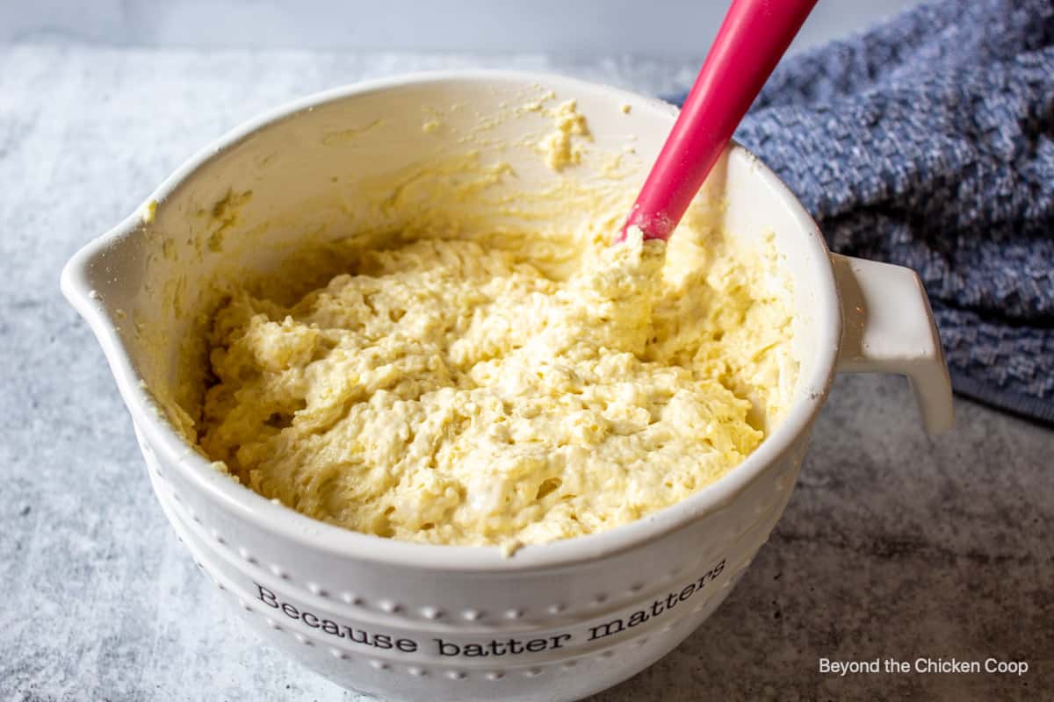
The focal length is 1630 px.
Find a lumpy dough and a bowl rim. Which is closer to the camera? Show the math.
Lumpy dough: pixel (500, 386), depth ≈ 53.2 cm
Bowl rim: pixel (409, 548), depth ≈ 42.8 cm
Compare the depths: 42.8 < 53.2
Closer: bowl rim
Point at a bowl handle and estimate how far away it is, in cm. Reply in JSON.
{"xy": [894, 333], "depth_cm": 49.9}
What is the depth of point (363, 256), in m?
0.600
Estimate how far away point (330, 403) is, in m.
0.515
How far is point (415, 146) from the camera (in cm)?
58.5
